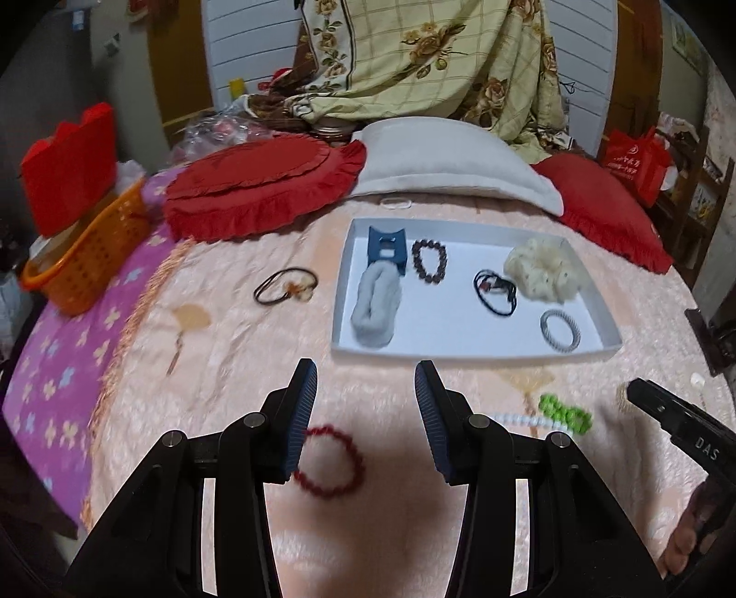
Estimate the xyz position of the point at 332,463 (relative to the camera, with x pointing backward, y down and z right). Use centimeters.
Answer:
(-20.3, 13.2, -2.5)

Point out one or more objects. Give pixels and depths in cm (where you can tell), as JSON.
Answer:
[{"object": "orange basket", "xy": [88, 258]}, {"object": "white pillow", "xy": [442, 161], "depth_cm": 42.0}, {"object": "blue hair clip", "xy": [387, 246], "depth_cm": 35.7}, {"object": "cream dotted scrunchie", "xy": [543, 269], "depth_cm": 30.7}, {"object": "dark bead bracelet", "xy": [430, 262]}, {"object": "grey knit scrunchie", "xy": [375, 308], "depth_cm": 25.6}]

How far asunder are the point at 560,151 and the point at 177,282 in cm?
123.5

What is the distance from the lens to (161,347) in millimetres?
275

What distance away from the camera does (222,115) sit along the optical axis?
75.3 cm

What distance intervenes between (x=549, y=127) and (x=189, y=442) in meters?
1.24

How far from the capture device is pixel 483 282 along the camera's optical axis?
32.2 cm

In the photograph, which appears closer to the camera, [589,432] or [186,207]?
[589,432]

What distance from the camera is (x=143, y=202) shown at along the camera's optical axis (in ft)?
1.36

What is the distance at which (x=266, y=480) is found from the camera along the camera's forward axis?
0.214 ft

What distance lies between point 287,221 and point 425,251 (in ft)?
0.66

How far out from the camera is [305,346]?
10.96 inches

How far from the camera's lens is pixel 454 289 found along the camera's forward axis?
32.7 cm

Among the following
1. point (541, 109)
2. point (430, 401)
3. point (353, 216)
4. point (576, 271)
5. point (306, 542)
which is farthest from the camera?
point (541, 109)

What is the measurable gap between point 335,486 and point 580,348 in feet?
0.99

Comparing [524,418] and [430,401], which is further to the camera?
[524,418]

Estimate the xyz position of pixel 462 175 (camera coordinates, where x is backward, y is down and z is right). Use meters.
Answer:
(-0.419, -0.209, 0.164)

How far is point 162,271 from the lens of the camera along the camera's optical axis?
1.211ft
